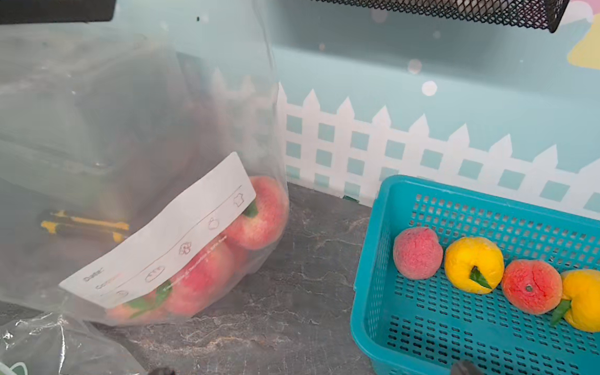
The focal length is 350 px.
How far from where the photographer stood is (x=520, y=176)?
0.536 meters

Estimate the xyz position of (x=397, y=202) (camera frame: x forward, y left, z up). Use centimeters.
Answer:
(51.0, -14.2, -2.0)

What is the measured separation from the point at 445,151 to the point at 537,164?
0.431 ft

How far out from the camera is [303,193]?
2.085ft

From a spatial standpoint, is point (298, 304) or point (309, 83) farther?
point (309, 83)

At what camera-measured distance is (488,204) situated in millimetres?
479

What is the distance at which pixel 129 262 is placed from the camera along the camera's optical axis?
1.009ft

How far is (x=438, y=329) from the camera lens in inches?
17.60

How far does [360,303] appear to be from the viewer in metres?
0.357

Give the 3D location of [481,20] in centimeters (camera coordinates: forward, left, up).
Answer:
(30.4, -15.8, 13.4)

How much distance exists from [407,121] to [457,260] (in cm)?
21.5

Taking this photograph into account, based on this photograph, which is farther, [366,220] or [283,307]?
[366,220]

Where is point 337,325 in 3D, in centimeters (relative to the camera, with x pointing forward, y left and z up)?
(45.0, -4.9, -16.5)

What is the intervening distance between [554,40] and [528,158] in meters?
0.157

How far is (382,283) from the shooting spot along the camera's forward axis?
45.6 cm

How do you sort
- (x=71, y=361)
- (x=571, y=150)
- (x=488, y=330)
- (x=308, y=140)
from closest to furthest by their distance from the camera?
(x=71, y=361)
(x=488, y=330)
(x=571, y=150)
(x=308, y=140)

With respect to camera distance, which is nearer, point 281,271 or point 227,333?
point 227,333

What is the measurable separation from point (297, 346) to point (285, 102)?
37.6cm

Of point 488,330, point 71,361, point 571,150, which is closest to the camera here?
point 71,361

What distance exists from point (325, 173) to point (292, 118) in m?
0.116

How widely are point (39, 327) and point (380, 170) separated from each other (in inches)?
20.61

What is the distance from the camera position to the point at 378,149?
60.3 cm

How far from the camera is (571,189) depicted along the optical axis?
51.6 cm
